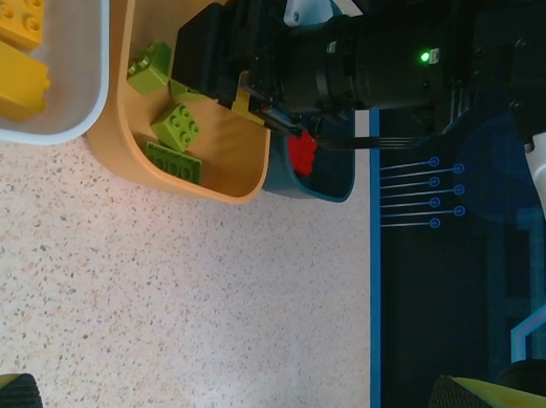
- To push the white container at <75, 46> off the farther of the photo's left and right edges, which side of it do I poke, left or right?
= left
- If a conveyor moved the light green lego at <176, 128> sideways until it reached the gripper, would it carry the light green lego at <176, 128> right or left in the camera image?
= right
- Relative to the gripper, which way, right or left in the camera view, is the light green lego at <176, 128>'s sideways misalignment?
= left
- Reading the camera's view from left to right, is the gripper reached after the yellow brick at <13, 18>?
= yes
